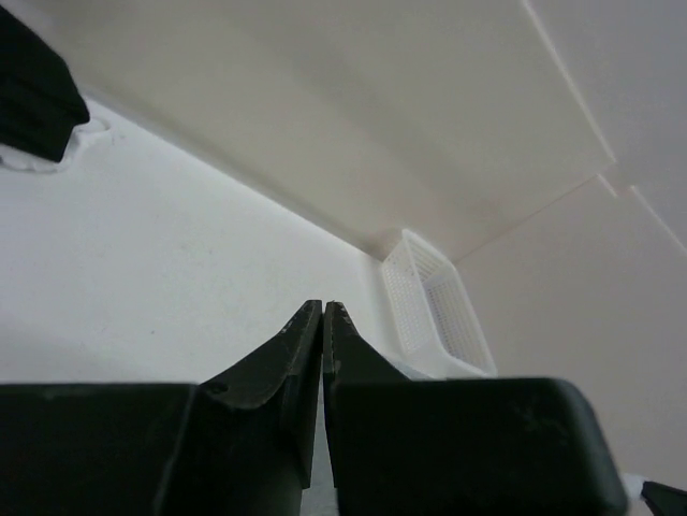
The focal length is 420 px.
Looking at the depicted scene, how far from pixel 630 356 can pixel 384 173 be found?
1.933ft

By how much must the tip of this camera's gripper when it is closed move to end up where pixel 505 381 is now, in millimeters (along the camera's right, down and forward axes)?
(19, -7, -115)

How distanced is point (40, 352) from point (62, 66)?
356 mm

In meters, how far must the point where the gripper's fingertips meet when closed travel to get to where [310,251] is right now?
0.70

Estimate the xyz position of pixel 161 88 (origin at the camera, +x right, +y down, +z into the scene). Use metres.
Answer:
(-0.276, -0.278, 0.659)

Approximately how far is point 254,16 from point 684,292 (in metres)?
0.87

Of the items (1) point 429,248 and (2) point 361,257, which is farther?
(1) point 429,248

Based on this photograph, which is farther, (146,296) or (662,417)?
(662,417)

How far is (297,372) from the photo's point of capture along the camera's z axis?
84mm

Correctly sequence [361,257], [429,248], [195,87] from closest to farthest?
[195,87], [361,257], [429,248]

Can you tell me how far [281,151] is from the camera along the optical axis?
0.78m

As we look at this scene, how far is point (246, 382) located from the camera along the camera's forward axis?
0.253 feet

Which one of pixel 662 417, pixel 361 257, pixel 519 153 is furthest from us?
pixel 361 257

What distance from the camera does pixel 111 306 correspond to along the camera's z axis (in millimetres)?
478

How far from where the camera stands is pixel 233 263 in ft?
2.18

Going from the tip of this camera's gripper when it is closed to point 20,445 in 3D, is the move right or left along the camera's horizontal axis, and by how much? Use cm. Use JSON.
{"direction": "left", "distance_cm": 1.9}

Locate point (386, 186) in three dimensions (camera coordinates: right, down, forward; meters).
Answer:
(0.110, -0.165, 0.895)

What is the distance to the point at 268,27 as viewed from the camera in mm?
609

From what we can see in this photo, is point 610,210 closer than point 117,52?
No

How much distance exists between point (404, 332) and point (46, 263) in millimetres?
663

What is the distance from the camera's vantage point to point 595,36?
696 mm

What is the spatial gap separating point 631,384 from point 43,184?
995mm

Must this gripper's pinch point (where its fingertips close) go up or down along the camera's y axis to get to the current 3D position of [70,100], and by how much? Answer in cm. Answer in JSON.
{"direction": "up", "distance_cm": 21.2}

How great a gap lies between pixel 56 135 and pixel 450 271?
3.018ft

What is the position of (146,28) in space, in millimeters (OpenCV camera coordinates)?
(-269, -334, 588)

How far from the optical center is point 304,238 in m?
0.85

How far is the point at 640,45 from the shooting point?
0.72m
